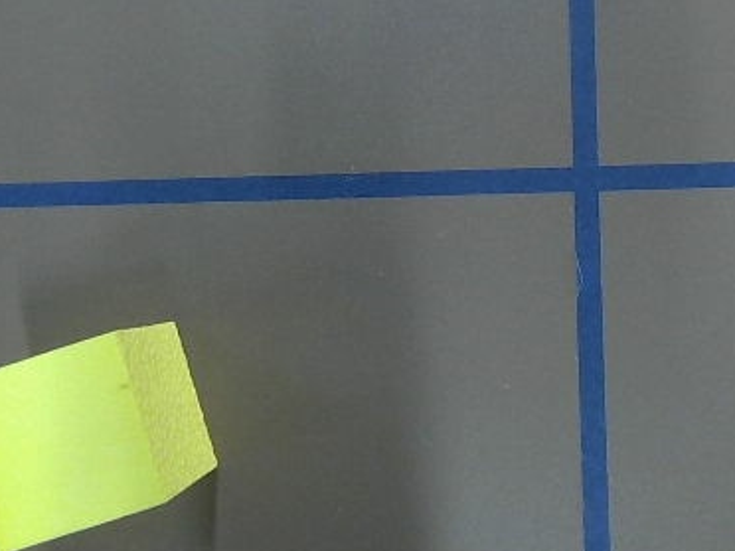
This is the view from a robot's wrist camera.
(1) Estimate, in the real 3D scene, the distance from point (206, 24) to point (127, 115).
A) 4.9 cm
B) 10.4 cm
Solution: A
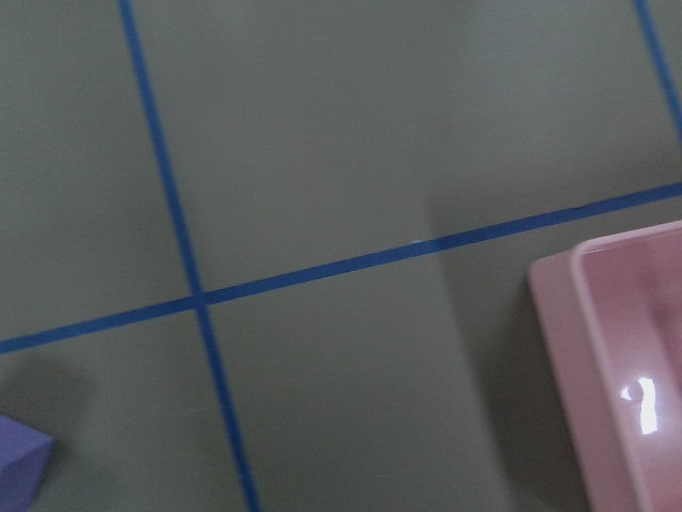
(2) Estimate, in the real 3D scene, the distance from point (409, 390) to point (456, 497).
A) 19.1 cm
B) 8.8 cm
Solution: B
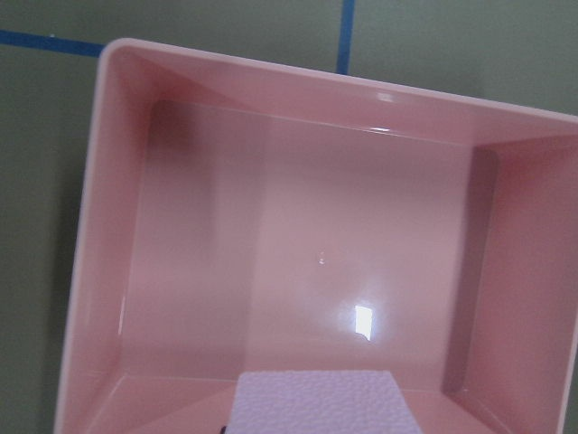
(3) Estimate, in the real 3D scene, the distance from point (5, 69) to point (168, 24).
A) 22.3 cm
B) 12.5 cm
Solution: B
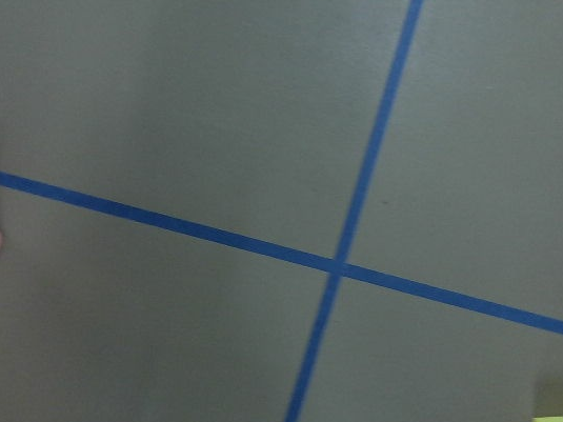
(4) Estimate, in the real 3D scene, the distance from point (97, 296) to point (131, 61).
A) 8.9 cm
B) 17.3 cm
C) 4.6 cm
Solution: B
